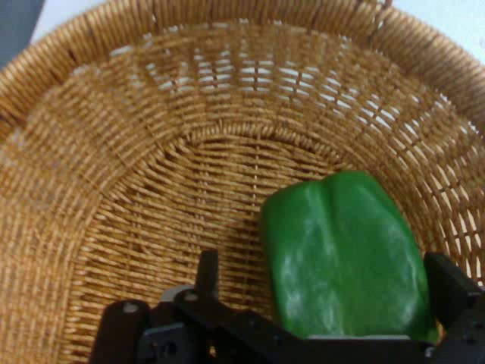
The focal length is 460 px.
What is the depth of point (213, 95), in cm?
24.4
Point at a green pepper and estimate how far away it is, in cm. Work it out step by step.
Pixel: (345, 253)
Endpoints: (271, 280), (419, 250)
Size in the image = sqrt((419 - 271)**2 + (280 - 250)**2) = 151 px
True size ~ 5.8 cm
Depth = focal length * true size / size in the image = 460 * 5.8 / 151 = 17.7 cm
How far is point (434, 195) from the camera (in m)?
0.228
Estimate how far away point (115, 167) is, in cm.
24.6
